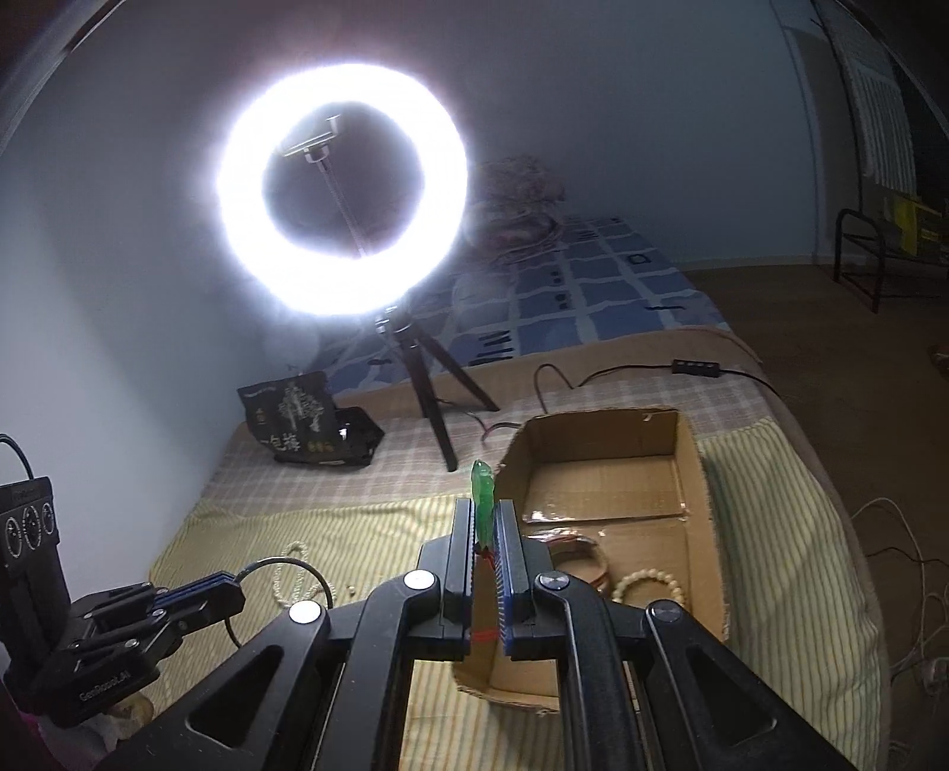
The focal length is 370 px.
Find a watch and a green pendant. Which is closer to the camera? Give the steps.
Watch: at (570, 545), depth ≈ 29.3 cm
Green pendant: at (482, 492), depth ≈ 12.0 cm
Comparison: 12.0 < 29.3
Closer: green pendant
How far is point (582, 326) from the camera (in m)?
0.638
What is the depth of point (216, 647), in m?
0.297
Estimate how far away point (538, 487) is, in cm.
36.5
